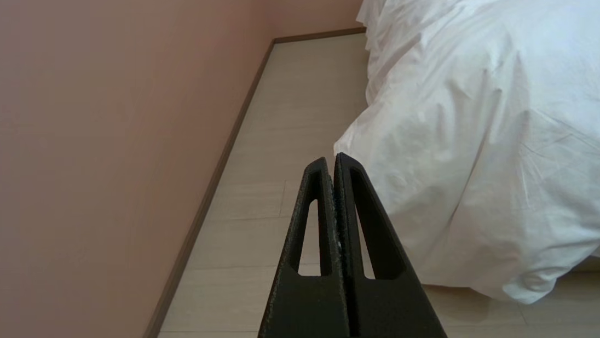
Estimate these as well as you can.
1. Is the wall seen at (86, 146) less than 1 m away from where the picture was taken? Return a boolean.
True
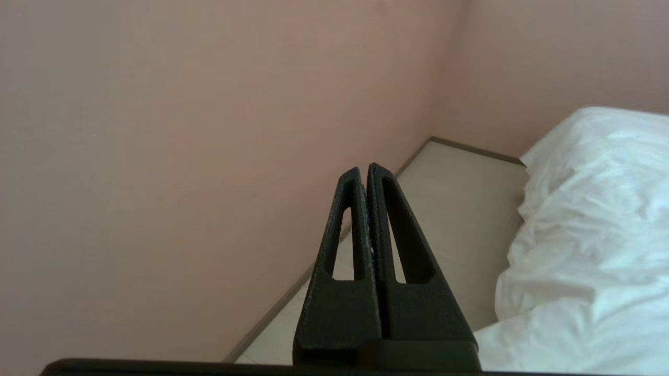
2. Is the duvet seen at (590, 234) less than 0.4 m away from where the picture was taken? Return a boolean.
False
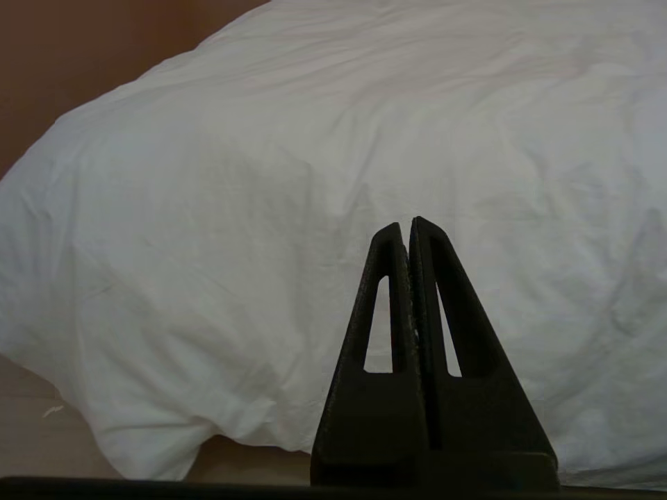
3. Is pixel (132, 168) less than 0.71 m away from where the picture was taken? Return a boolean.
True
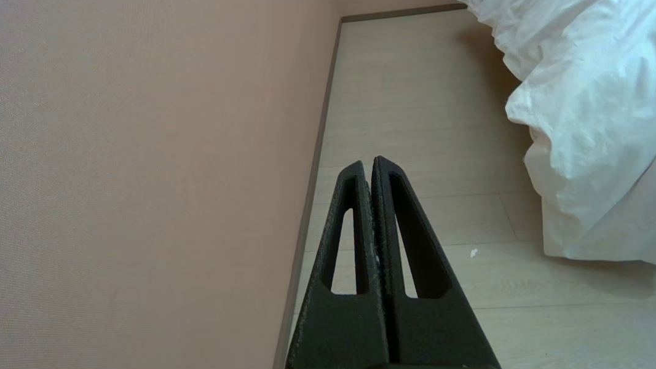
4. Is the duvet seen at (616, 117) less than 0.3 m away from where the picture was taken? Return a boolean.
False
